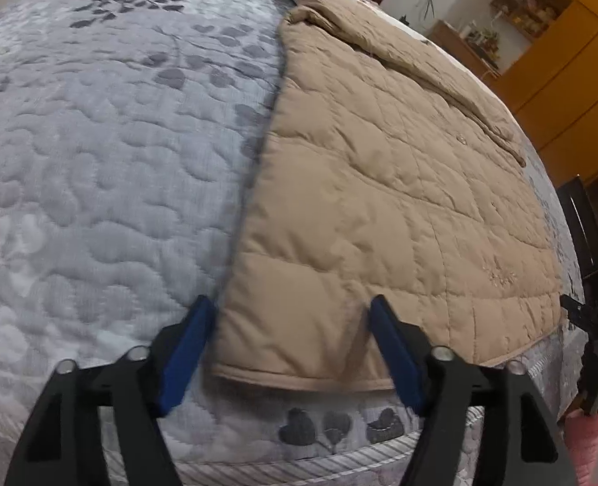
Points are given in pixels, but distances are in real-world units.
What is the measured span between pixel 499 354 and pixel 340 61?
305 millimetres

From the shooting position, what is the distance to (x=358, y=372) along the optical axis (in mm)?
124

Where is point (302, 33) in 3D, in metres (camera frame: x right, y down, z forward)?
(0.005, -0.222, 0.229)

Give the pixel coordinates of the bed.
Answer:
[68, 162]

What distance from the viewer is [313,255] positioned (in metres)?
0.14

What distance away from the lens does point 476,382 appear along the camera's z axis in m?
0.06

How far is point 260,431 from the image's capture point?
0.11 metres

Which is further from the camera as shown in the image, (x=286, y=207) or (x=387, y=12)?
(x=387, y=12)

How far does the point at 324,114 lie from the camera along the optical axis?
6.90 inches

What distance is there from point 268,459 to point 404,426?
3.65 inches

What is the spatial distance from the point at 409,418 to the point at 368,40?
386mm

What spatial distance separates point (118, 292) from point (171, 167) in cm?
7.6

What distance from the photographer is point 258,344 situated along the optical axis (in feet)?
0.38

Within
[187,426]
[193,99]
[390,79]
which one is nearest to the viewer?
[187,426]

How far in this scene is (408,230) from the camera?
16.7 cm

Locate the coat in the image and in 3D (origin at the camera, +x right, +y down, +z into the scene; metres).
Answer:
(380,189), at (0.053, -0.034, 0.171)

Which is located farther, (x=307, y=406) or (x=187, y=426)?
(x=307, y=406)

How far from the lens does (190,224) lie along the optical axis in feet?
0.45

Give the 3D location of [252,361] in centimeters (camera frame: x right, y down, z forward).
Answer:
(-2.1, 5.3, 11.3)
